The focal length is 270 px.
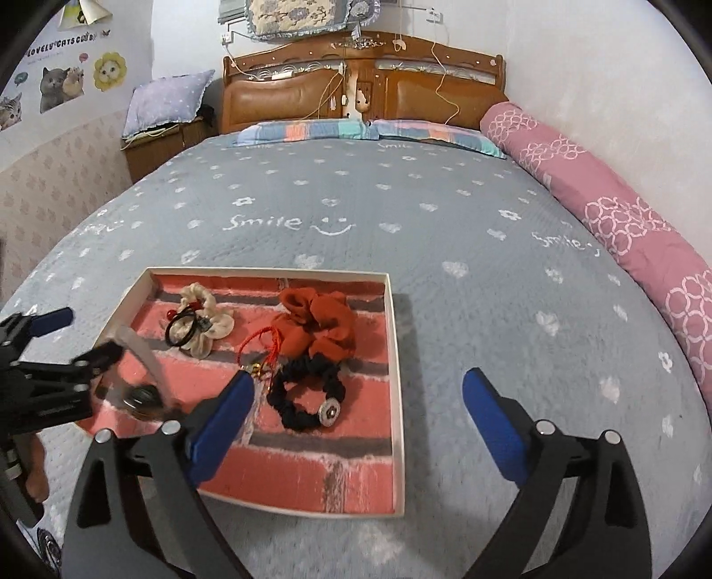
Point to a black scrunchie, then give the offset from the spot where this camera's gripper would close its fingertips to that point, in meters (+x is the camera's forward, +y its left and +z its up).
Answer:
(307, 394), offset (0.094, 0.044, -0.052)

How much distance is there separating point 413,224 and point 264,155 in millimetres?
699

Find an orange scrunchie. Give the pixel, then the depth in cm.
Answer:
(318, 323), 24.6 cm

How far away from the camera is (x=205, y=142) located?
1.203 metres

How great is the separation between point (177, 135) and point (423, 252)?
1.653 metres

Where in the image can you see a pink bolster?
[601, 209]

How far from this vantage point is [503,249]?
413mm

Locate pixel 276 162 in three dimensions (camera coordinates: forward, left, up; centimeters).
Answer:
(78.6, 26.1, 41.6)

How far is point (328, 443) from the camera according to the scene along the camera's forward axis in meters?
0.192

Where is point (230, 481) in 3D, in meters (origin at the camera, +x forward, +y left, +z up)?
(0.158, 0.098, -0.146)

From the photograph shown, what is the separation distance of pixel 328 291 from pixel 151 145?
1.815 m

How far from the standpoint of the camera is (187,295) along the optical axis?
260 mm

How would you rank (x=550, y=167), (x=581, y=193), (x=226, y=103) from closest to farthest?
(x=581, y=193), (x=550, y=167), (x=226, y=103)

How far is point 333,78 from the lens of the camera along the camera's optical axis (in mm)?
1223

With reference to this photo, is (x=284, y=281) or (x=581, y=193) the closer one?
(x=284, y=281)

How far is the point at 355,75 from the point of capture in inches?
48.05

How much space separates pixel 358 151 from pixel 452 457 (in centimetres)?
95.6

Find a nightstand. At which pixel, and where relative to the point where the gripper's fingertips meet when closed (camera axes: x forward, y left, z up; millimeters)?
(156, 143), offset (1056, 1263, 973)

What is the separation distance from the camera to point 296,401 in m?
0.218

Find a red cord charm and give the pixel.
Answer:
(263,352)

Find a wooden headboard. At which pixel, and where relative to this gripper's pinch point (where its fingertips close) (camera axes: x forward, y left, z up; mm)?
(365, 85), offset (1110, -46, 1215)

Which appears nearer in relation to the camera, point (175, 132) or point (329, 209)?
point (329, 209)

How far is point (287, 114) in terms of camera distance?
4.279ft
